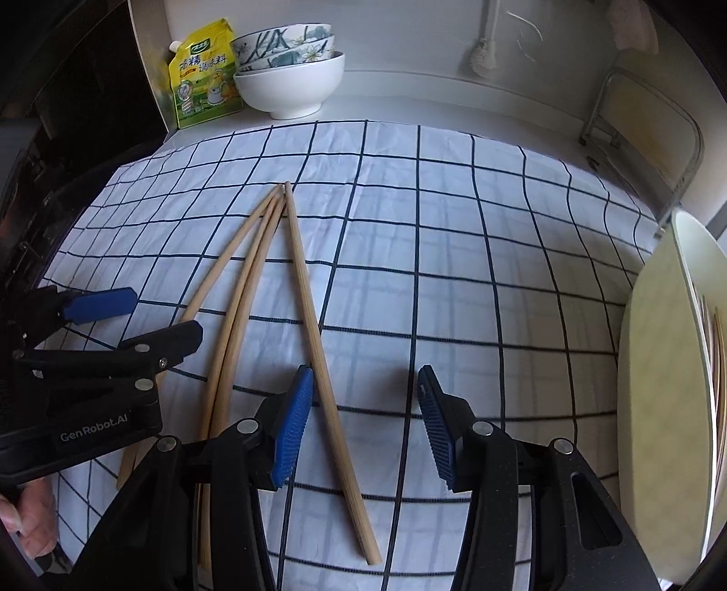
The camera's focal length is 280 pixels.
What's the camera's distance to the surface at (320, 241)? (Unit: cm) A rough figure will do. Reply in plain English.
Around 17 cm.

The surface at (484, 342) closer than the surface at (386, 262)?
Yes.

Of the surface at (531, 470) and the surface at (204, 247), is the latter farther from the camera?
Yes.

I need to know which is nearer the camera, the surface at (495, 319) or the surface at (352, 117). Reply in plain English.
Going with the surface at (495, 319).

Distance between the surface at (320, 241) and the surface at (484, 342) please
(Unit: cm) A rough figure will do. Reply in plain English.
11 cm

